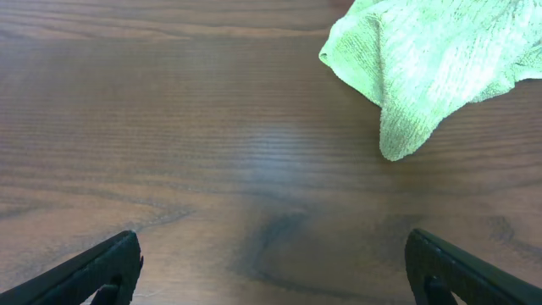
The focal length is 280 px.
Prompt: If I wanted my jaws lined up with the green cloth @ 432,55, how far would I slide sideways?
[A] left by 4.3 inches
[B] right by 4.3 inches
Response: B

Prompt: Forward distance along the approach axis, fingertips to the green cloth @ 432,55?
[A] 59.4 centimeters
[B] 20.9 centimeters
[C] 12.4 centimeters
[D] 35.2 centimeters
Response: C

